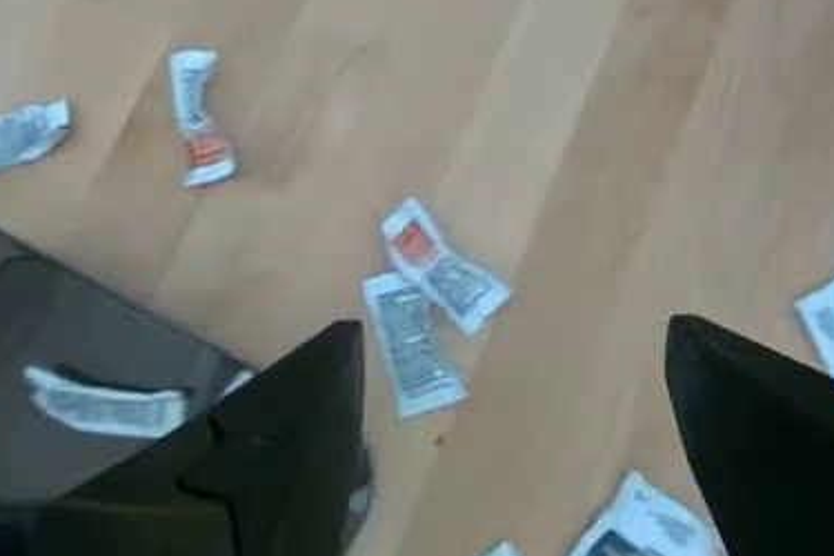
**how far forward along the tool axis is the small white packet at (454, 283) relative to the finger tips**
About 19.2 centimetres.

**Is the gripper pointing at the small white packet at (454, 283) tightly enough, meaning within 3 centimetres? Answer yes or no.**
no

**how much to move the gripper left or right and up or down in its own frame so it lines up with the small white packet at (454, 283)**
0.6 centimetres left and 8.1 centimetres down.

